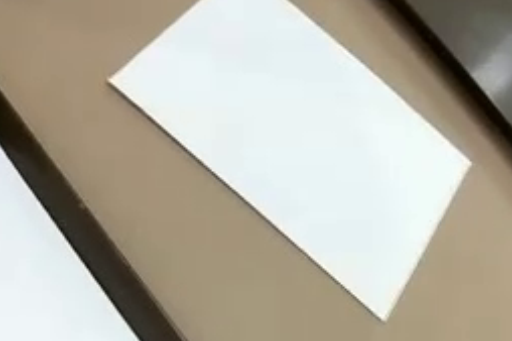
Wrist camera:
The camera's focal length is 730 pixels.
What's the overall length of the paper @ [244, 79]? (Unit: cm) around 29.7 cm
